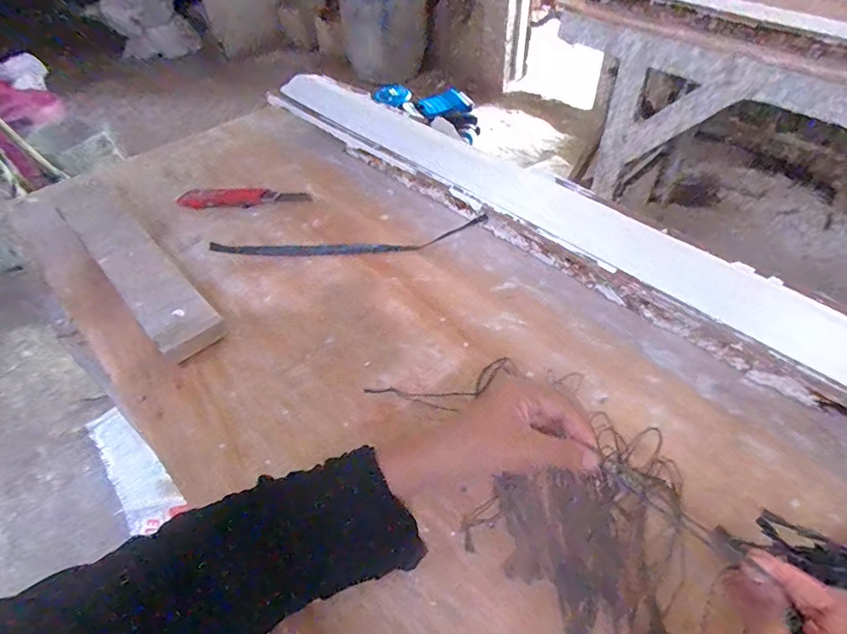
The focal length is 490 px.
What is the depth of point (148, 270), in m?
0.577
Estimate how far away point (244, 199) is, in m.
0.678
